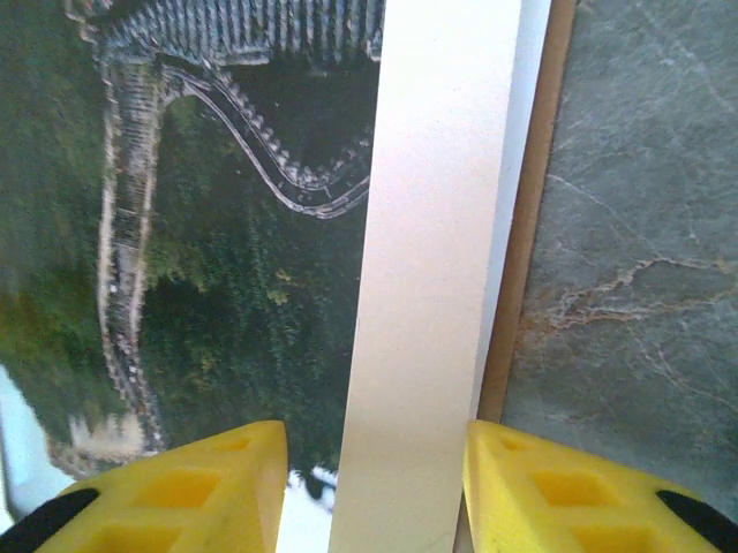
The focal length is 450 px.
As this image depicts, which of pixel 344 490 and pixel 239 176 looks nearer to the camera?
pixel 344 490

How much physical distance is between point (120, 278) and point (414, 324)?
0.13m

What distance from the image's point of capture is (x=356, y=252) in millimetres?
119

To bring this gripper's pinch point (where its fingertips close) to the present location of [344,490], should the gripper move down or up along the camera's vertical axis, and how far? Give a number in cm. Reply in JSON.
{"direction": "down", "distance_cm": 1.8}

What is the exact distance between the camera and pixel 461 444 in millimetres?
99

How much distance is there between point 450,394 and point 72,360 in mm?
184

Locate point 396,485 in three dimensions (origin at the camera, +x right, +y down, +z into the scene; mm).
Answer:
(5, 50, 105)

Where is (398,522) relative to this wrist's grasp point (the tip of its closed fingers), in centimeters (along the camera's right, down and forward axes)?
(0.5, 2.4, 1.2)

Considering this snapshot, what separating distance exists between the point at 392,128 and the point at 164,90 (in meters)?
0.09

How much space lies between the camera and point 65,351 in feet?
0.66

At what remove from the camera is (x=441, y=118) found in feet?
0.31

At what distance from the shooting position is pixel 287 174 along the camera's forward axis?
0.12 m

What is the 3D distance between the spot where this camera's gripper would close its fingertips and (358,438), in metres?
0.01

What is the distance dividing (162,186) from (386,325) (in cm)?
9.8

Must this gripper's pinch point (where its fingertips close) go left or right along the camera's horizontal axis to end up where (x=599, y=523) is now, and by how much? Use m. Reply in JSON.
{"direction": "right", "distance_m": 0.029}

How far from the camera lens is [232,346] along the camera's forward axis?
0.485 ft

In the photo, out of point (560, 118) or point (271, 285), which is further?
point (271, 285)

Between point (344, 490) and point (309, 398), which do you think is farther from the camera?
point (309, 398)

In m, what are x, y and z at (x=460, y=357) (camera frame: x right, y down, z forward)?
(0.019, 0.018, 0.097)

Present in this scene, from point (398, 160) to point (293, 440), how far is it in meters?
0.09

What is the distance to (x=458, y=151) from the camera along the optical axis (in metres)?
0.09

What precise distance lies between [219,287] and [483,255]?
0.295ft

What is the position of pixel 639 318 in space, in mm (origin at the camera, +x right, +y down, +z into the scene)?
(54, 9, 91)

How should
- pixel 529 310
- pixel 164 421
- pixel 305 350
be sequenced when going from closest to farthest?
pixel 529 310, pixel 305 350, pixel 164 421

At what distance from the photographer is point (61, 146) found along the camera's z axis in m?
0.17

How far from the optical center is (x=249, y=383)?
0.15 meters

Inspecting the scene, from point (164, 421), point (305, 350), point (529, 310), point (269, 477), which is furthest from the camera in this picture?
point (164, 421)
